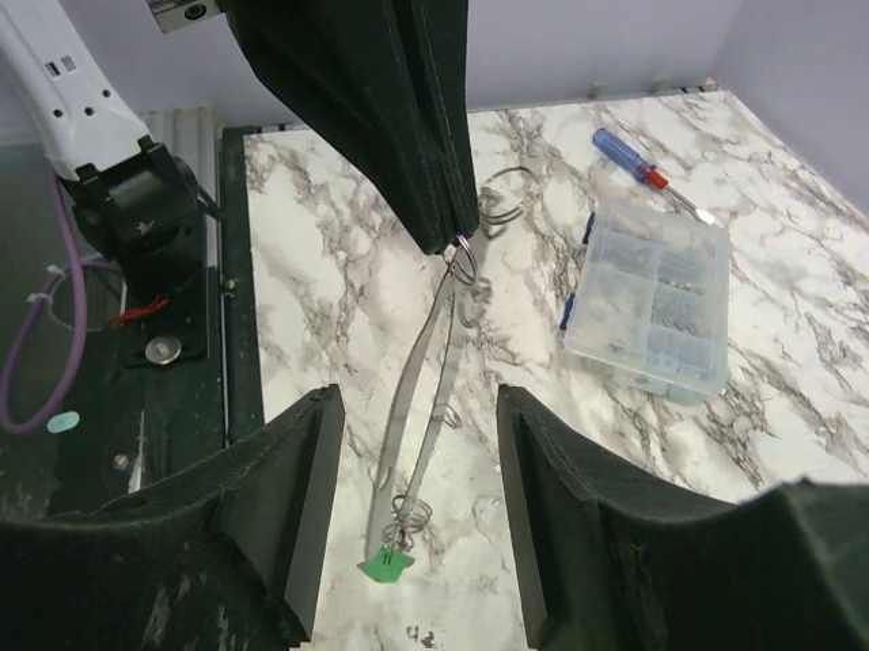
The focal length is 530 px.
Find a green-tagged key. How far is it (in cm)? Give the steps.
Pixel: (384, 568)
Opposite edges: (372, 580), (397, 551)
Span in the image = √((397 - 372)² + (580 - 551)²) = 38 px
Actual span ≈ 2.5 cm
Distance = focal length × actual span / span in the image = 530 × 2.5 / 38 = 34.9 cm
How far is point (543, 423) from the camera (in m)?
0.108
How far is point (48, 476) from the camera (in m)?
0.396
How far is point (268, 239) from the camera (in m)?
0.555
